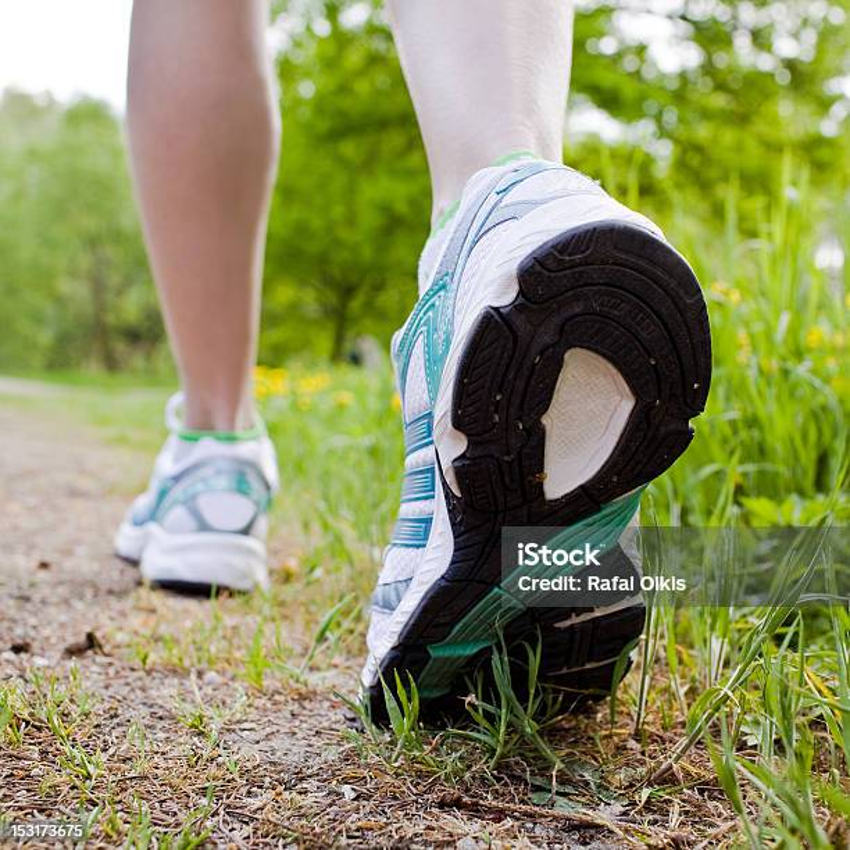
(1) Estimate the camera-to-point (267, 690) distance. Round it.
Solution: approximately 64 centimetres
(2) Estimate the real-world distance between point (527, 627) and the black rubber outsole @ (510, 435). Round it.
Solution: approximately 8 centimetres
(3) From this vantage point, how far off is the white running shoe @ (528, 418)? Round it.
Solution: approximately 51 centimetres
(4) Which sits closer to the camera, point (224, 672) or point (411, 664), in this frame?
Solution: point (411, 664)
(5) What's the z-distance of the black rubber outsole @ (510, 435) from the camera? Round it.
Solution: approximately 51 centimetres
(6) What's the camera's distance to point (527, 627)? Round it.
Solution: approximately 55 centimetres
